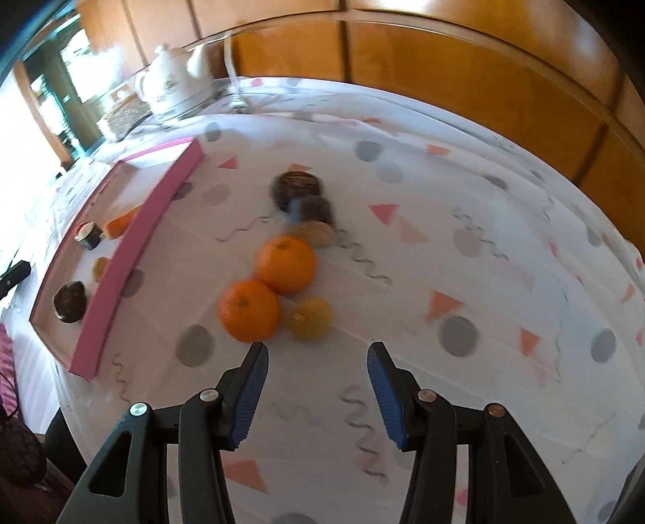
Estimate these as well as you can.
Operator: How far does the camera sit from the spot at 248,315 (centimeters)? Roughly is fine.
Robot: 14 cm
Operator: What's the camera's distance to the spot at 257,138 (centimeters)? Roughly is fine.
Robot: 27 cm
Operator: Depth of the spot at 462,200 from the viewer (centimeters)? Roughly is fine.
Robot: 20 cm
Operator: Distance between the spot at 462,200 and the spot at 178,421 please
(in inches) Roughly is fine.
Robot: 10 in
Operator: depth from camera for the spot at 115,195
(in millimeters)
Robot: 272 mm
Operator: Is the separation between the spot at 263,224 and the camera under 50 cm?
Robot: yes
